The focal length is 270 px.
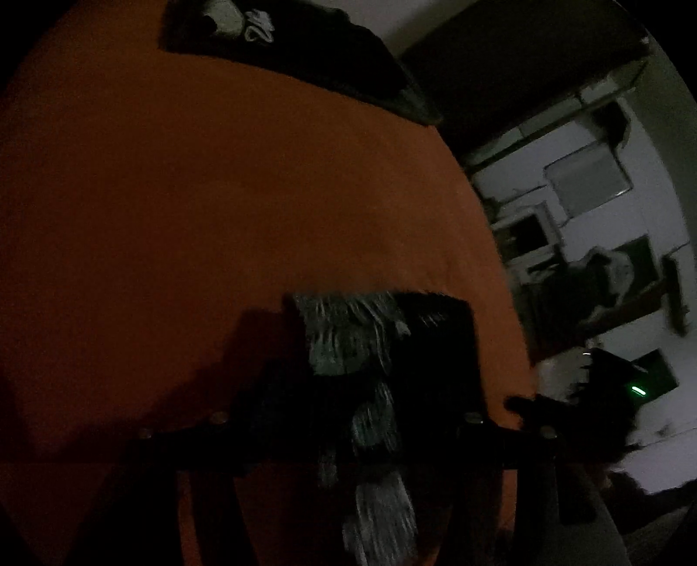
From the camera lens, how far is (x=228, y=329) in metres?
0.108

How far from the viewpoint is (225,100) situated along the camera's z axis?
141mm

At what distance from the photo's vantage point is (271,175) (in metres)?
0.149

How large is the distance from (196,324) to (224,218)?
55mm

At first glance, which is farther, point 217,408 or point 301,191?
point 301,191

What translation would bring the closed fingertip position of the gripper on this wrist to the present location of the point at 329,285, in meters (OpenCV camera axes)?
(-0.009, -0.039, 0.022)

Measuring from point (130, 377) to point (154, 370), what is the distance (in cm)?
1.1

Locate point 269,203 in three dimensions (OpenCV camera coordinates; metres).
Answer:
(-0.044, -0.050, 0.142)

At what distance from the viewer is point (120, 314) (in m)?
0.078

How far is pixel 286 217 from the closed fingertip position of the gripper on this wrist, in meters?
0.087

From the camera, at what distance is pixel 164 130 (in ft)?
0.352

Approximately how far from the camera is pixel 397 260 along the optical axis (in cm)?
20.5

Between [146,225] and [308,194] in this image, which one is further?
[308,194]

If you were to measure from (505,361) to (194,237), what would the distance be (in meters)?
0.365

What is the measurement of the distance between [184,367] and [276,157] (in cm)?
13.7

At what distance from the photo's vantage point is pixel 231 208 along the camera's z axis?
125 millimetres

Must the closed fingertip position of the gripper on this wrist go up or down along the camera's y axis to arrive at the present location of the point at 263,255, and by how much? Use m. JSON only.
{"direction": "up", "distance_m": 0.054}

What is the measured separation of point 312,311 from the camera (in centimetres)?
13.1

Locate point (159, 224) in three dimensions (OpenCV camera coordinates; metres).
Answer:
(-0.085, -0.031, 0.098)

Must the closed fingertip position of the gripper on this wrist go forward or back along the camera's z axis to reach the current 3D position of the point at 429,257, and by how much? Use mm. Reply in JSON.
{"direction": "forward", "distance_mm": 110}

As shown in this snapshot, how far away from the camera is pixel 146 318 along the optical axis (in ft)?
0.279

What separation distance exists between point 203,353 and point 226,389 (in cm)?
1.8

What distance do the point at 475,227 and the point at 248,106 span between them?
1.146 feet

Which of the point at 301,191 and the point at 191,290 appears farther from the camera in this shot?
the point at 301,191

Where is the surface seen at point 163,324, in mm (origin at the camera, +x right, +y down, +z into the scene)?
(-74, 12, 89)
